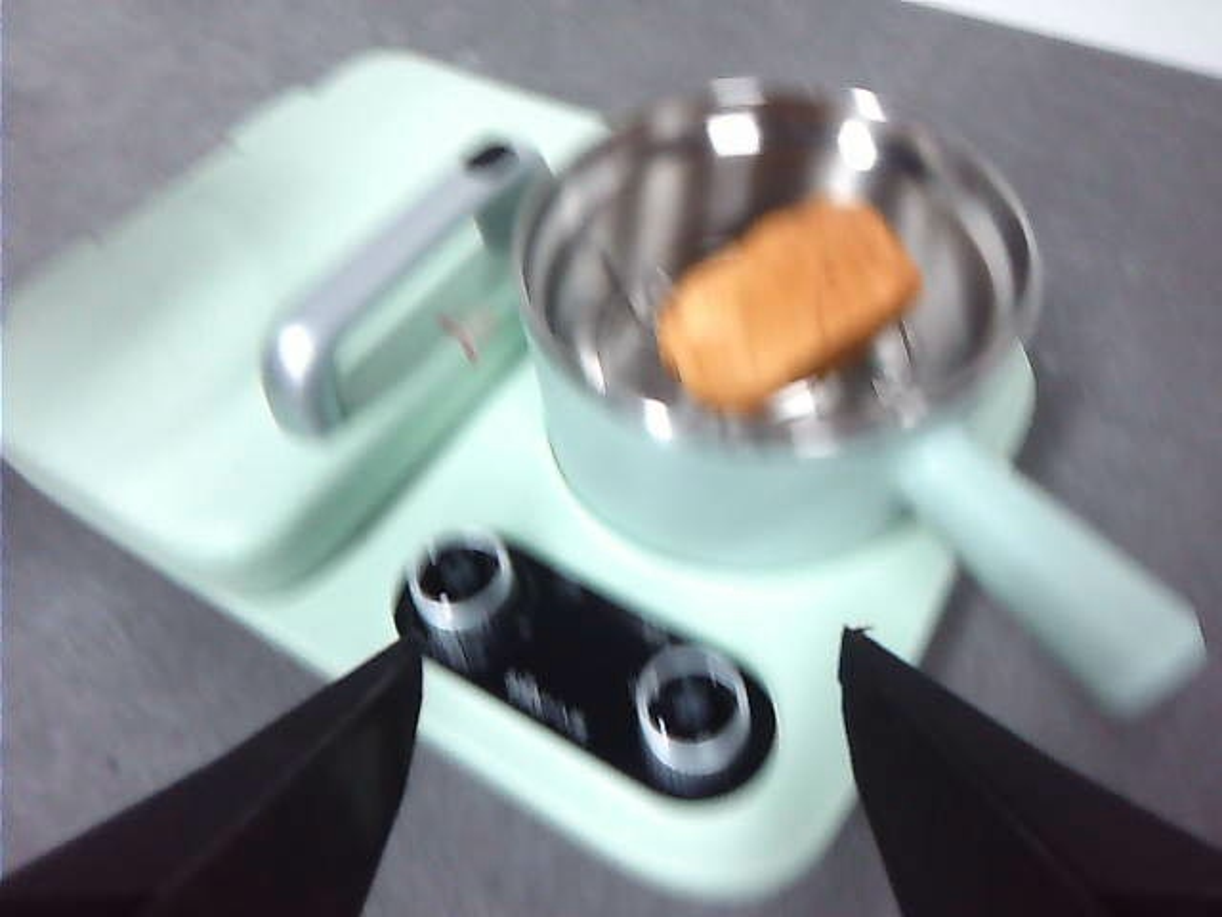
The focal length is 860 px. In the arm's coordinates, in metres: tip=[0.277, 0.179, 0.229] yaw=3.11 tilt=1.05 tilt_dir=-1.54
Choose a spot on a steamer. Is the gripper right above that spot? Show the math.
Steamer: at (762, 478)
Spot straight below the gripper: below the image
Offset right in the image ≈ 0.029 m
Offset up in the image ≈ 0.092 m
Image right, in the arm's axes = (cos(yaw), sin(yaw)) = (cos(3.11), sin(3.11)) = (-1.000, 0.032)
Image up, in the arm's axes = (-sin(yaw), cos(yaw)) = (-0.032, -1.000)
Move = offset right * image right + offset up * image up = 0.029 * (-1.000, 0.032) + 0.092 * (-0.032, -1.000) = (-0.032, -0.091) m
Target = tip + move = (0.277, 0.179) + (-0.032, -0.091) = (0.245, 0.088) m
Length of the move = sqrt((-0.032)^2 + (-0.091)^2) = 0.096 m
Lined up (within 0.02 m)? 0.096 >= 0.02, so no
